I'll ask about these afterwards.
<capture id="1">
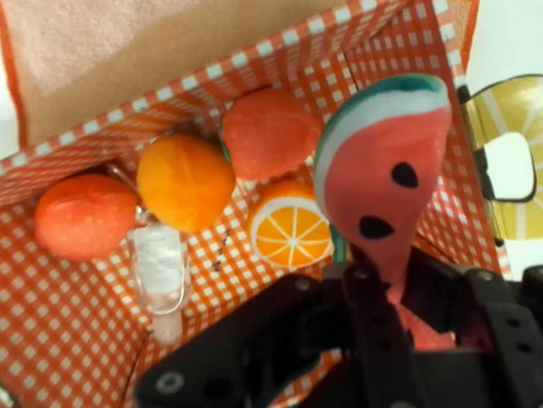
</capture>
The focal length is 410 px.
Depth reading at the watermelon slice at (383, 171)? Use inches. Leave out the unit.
5.1
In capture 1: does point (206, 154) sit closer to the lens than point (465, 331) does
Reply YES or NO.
NO
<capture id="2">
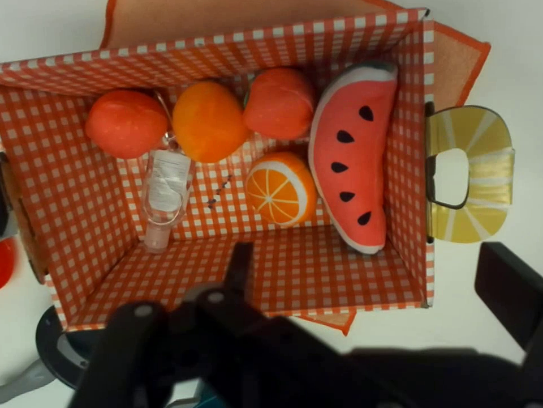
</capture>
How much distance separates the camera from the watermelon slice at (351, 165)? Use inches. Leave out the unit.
10.2
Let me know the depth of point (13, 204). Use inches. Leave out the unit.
9.9
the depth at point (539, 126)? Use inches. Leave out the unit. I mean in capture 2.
12.3
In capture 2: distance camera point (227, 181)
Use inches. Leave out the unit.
13.6
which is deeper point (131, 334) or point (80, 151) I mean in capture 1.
point (131, 334)
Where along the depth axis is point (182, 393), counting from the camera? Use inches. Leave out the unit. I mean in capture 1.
3.3
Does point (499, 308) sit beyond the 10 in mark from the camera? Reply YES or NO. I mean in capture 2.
NO
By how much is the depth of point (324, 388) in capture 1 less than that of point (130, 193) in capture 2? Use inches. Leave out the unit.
10.7
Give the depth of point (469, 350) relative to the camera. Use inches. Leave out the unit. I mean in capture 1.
3.5
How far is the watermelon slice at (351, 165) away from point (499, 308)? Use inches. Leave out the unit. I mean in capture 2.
5.4
